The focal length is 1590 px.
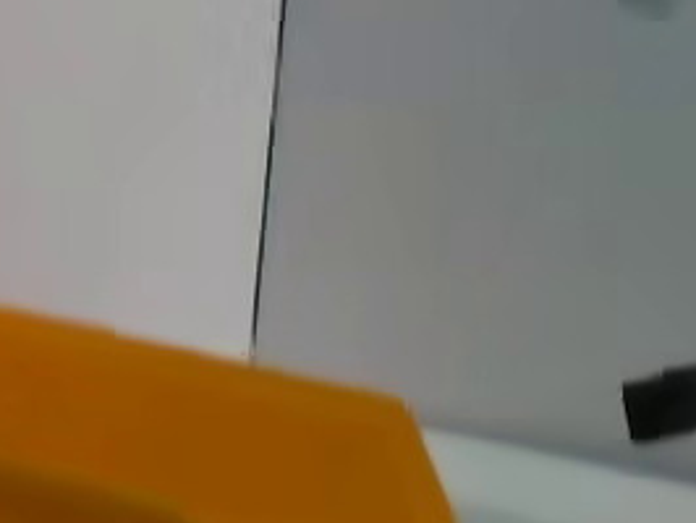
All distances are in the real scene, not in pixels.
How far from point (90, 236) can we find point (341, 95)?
0.220m

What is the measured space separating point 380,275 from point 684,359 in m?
0.171

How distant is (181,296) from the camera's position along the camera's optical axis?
2.725 ft

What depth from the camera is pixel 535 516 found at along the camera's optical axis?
0.885 meters

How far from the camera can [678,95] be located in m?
0.848

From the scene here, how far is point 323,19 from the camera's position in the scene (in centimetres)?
90.6

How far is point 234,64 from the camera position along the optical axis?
0.855 m

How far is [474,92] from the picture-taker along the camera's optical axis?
0.881 meters

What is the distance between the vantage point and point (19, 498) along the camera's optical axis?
0.502 metres

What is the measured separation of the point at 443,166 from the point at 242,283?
13.1 centimetres

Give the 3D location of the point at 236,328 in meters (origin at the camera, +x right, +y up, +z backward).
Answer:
(-0.063, -0.038, -0.895)

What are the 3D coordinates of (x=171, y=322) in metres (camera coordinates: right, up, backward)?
(-0.091, -0.032, -0.822)

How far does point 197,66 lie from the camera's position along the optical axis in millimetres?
817

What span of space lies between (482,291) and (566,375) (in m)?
0.064

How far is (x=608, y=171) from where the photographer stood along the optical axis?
33.90 inches

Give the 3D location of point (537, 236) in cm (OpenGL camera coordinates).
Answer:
(10.3, 1.4, -87.4)

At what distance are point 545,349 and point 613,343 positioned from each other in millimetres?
37

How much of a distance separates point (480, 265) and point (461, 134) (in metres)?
0.073
